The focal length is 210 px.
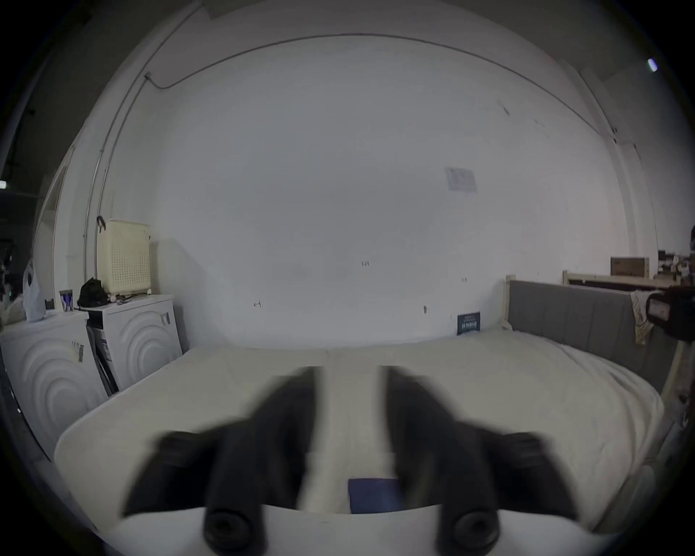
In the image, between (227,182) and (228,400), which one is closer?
(228,400)

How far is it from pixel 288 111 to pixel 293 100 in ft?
0.371

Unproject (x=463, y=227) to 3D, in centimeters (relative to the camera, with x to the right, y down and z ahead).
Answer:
(71.5, -32.0, 112.6)

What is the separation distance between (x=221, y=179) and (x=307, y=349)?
1.224 metres

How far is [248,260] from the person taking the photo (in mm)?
1126

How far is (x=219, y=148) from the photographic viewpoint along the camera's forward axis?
3.545 feet

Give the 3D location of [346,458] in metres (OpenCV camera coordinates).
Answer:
(-0.004, 0.418, 0.362)

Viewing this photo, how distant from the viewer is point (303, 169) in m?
1.100

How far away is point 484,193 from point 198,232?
1925 mm

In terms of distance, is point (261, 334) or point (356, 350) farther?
point (261, 334)

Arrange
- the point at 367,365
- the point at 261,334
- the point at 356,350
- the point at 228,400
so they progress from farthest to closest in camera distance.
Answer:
the point at 261,334, the point at 356,350, the point at 367,365, the point at 228,400

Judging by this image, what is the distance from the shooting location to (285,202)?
3.644ft

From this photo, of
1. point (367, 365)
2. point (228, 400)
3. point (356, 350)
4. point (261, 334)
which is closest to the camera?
point (228, 400)

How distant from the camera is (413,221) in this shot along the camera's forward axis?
112.2 cm

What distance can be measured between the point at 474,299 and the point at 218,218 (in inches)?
67.28

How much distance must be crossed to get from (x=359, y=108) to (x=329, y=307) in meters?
1.315

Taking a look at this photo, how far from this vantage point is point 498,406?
1.429ft

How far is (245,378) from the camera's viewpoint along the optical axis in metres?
0.721

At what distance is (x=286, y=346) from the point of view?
3.759 feet

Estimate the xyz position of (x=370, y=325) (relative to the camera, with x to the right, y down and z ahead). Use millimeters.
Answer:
(129, 267, 1145)

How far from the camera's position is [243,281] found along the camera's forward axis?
1.132 meters

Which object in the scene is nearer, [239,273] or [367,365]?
[367,365]

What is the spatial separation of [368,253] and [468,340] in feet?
2.470
